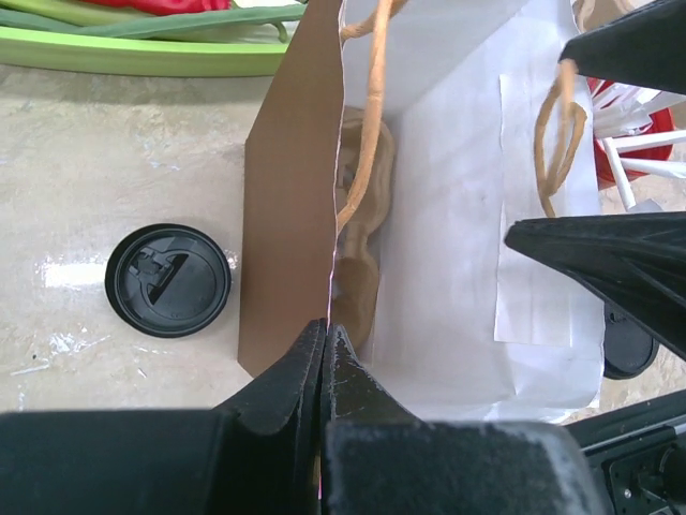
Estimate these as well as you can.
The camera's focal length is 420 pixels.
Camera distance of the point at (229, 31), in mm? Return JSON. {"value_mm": 331}
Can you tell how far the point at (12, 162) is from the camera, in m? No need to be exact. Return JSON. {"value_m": 0.34}
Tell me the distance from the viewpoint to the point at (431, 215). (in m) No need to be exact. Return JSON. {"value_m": 0.30}
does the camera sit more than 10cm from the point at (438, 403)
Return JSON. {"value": true}
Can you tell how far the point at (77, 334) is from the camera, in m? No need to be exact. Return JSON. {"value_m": 0.34}
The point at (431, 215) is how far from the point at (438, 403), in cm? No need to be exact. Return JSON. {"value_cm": 13}
